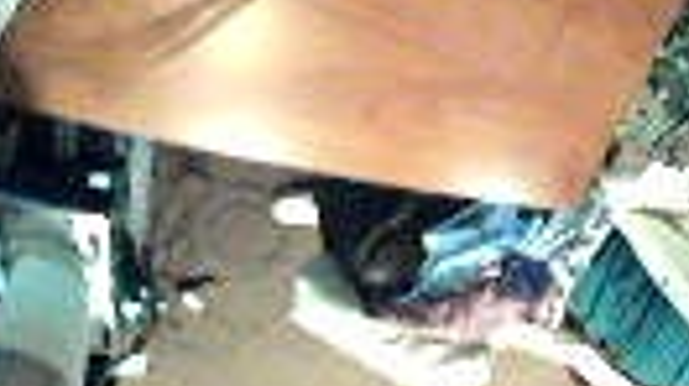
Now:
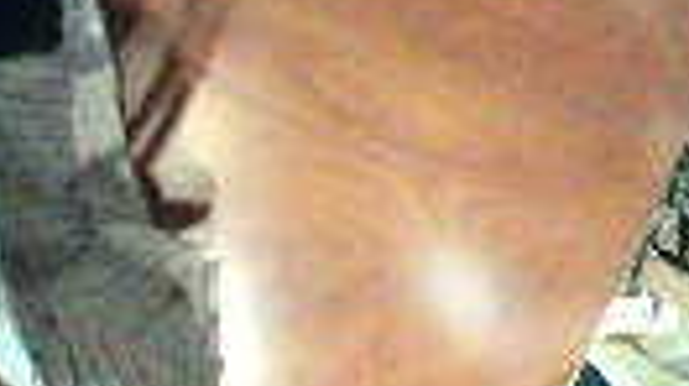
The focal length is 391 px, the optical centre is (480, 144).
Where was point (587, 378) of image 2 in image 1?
[613, 247]
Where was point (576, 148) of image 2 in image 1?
out of view
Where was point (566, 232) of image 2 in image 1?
out of view
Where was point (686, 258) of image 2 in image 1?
out of view
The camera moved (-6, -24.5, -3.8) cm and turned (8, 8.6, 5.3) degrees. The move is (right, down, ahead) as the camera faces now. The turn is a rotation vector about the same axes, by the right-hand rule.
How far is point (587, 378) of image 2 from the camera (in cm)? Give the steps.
Same point in image 1: (613, 247)
Lens distortion: too large to triangulate
Depth by eye: about 85.5 cm
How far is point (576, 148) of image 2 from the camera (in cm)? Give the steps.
Same point in image 1: out of view, so can't triangulate
Depth by eye: about 32.3 cm
